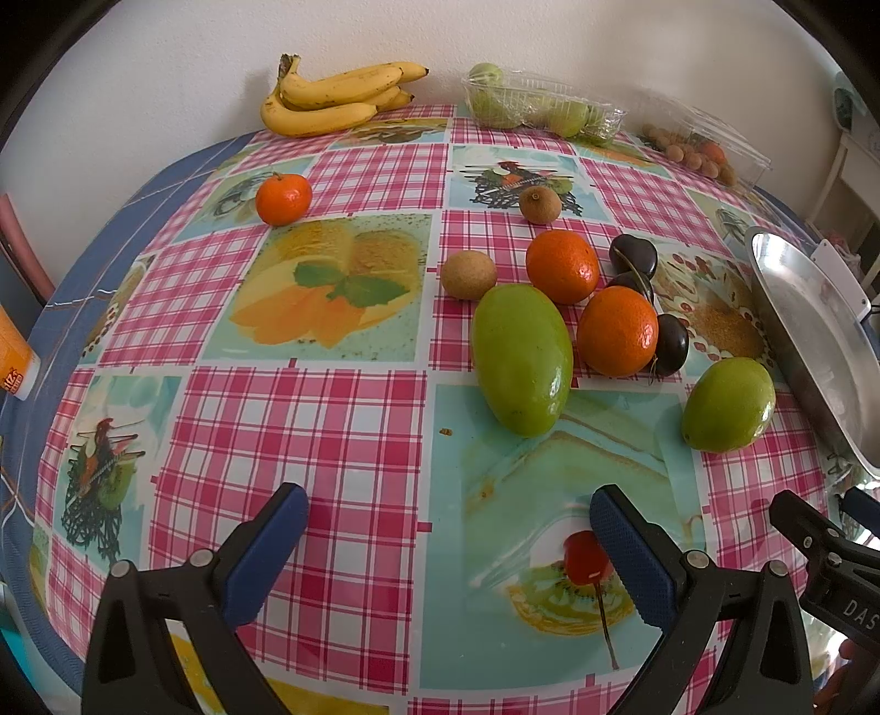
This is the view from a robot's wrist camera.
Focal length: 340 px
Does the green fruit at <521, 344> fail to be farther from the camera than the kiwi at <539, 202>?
Yes.
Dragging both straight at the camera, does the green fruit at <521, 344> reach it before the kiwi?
Yes.
